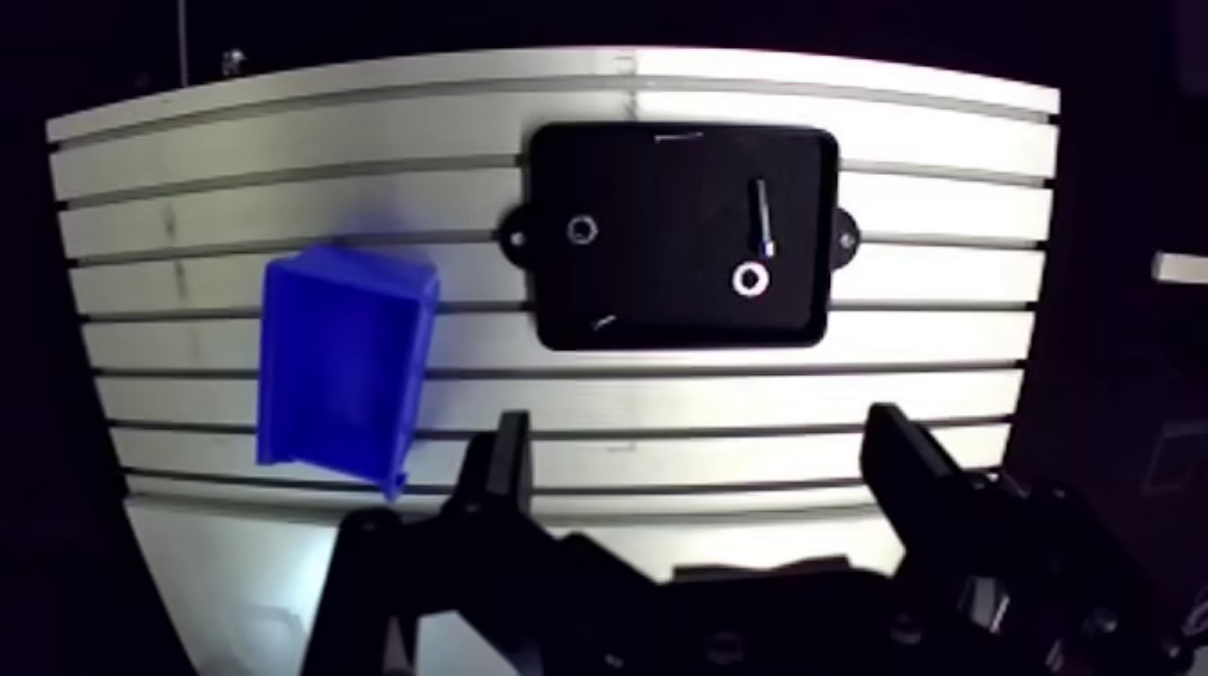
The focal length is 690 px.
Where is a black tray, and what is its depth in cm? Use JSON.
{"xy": [667, 270], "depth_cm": 45.5}
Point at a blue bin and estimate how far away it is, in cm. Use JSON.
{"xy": [342, 369], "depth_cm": 49.1}
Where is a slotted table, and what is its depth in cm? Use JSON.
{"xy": [935, 216], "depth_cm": 44.1}
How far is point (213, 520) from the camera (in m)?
0.54
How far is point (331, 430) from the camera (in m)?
0.50
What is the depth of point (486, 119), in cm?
42.7
